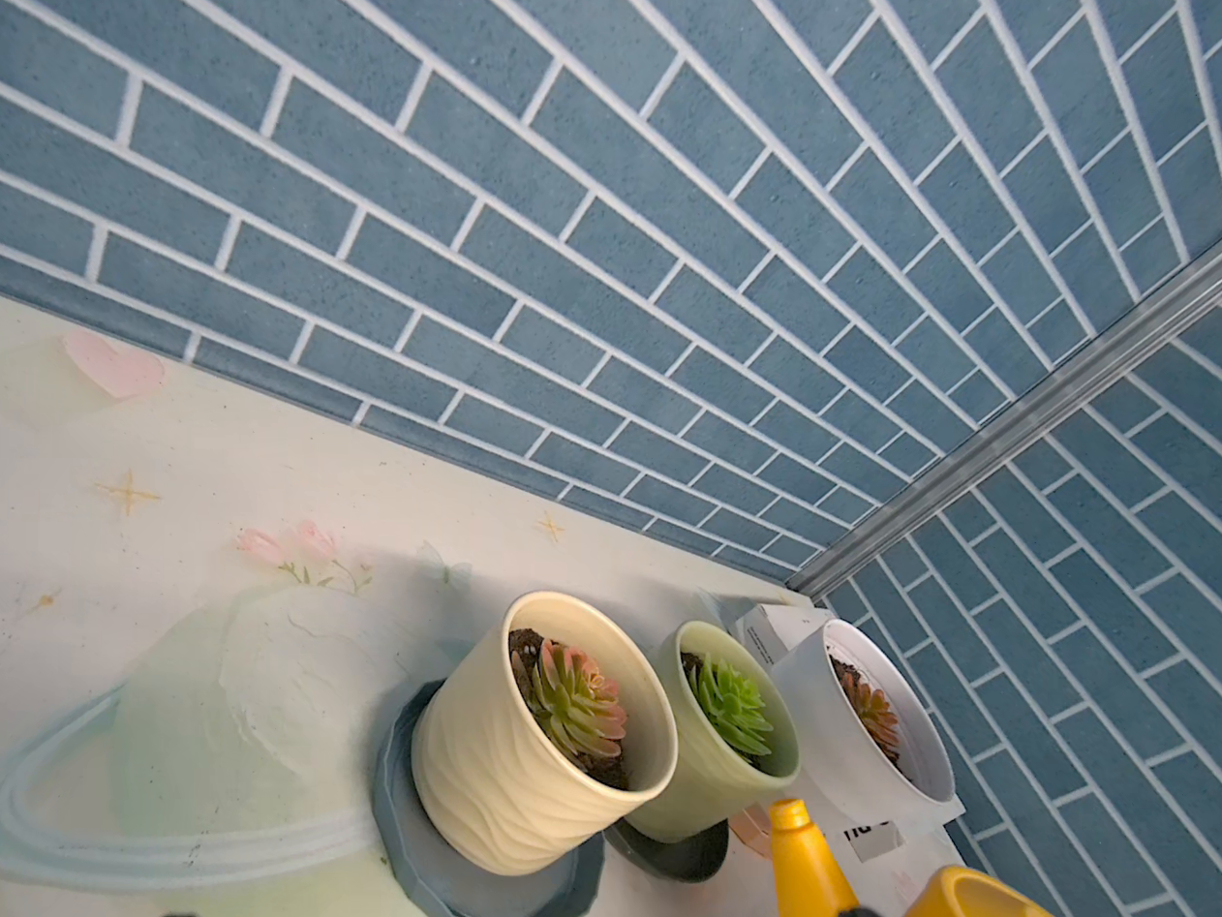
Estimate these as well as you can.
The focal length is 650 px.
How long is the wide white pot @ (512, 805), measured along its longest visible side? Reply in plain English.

End to end, the wide white pot @ (512, 805) spans about 13.1 cm.

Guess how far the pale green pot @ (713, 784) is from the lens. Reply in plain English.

The distance between the lens and the pale green pot @ (713, 784) is 36.0 cm.

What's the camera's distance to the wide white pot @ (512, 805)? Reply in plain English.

The wide white pot @ (512, 805) is at a depth of 28.3 cm.

